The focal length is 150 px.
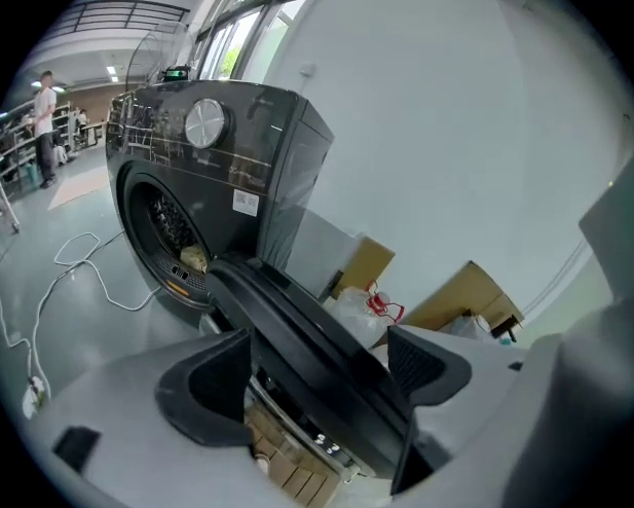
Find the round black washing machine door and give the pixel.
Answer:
(300, 337)

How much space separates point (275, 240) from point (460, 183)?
834 millimetres

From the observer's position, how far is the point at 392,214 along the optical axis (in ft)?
2.498

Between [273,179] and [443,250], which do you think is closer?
[273,179]

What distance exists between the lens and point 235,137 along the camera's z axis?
15.6cm

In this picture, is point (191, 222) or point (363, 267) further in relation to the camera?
point (363, 267)

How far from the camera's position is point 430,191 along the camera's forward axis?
2.032 feet

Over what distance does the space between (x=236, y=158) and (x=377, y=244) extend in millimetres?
808

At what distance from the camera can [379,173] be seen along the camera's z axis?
2.334 feet

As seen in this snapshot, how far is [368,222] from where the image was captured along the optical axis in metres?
0.848

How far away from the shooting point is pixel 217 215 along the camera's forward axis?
0.742 ft

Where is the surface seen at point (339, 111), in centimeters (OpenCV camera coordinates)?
(11.8, -77.8, 66.7)

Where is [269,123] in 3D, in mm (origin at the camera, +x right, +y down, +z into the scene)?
(-57, -154, 149)

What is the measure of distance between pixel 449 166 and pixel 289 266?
1.023 meters

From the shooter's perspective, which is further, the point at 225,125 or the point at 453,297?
the point at 453,297

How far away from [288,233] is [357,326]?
455 mm

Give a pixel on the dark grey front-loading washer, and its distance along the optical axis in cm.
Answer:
(214, 187), 19.7 cm

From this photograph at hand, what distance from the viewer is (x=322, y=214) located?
38.67 inches

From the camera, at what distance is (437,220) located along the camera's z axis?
649mm
